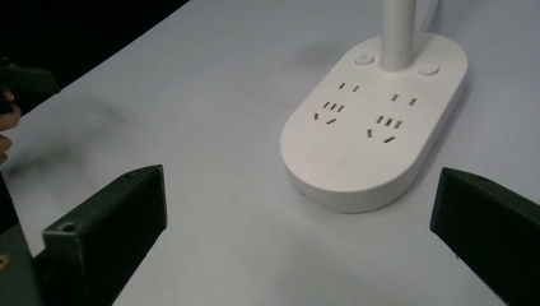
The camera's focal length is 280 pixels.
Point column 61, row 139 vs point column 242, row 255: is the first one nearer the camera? no
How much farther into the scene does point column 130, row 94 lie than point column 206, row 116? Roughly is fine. 9 cm
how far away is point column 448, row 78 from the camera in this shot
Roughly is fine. 20 cm
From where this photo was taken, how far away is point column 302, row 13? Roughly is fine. 39 cm
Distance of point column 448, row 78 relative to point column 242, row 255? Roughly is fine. 19 cm
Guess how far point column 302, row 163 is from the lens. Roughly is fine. 19 cm
